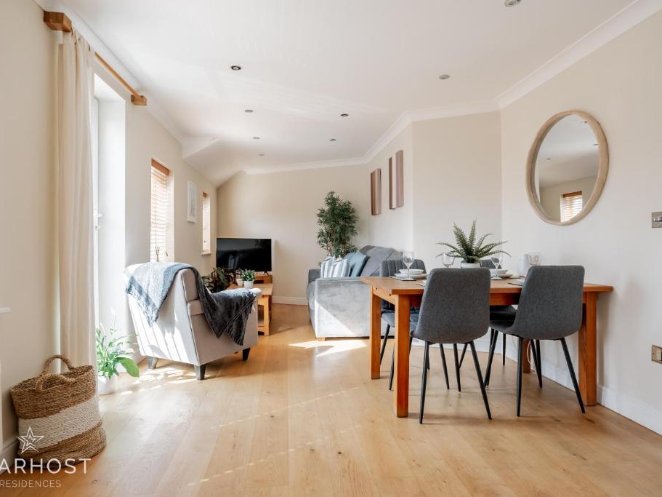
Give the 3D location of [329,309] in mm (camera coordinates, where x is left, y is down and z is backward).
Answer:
(15, 668, -4473)

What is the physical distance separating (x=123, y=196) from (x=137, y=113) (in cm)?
84

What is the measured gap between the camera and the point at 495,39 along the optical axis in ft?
9.23

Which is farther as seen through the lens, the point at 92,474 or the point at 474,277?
the point at 474,277

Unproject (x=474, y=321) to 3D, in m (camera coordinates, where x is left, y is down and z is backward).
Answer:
(-0.85, 0.43, -2.41)

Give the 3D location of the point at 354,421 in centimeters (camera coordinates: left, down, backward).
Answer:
(-14, 102, -241)

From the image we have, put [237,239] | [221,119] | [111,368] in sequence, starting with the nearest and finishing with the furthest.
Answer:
[111,368] < [221,119] < [237,239]

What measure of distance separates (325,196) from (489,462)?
17.9 feet

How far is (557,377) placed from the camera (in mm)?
3085

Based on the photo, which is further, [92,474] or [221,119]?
[221,119]

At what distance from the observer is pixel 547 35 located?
9.00ft

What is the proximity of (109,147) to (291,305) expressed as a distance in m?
4.24

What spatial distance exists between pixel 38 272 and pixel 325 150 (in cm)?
448

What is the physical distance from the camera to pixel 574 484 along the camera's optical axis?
1.77m

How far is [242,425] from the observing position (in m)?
2.35

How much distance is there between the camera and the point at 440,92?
3.78m

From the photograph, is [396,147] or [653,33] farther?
[396,147]

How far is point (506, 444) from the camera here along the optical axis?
84.3 inches

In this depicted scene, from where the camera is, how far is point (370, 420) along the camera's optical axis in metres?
2.42

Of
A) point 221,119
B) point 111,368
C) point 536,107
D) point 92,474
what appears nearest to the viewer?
point 92,474

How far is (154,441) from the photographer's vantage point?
85.5 inches

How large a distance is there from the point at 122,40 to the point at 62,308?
1.82 meters

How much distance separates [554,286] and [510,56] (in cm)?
178
